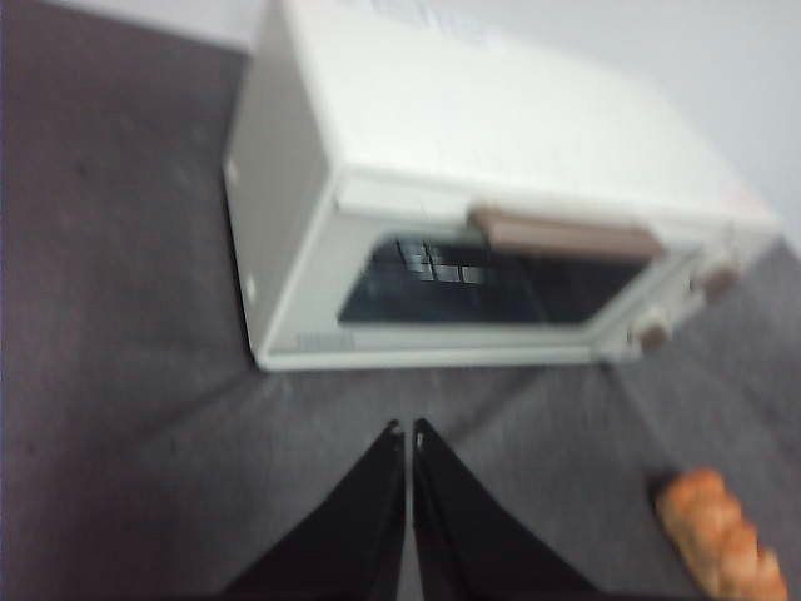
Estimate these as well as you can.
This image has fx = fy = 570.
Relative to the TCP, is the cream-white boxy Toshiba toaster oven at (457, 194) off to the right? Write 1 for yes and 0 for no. 1
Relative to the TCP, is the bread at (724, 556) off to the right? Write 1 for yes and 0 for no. 1
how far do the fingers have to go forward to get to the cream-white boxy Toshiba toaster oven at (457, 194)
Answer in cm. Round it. Close to 18 cm.
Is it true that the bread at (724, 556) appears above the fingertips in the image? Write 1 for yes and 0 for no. 0.
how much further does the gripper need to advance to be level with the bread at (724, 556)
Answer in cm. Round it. 21 cm more.
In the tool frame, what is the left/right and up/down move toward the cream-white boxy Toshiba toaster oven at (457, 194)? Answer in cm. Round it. You'd move 2 cm to the right and 2 cm up.
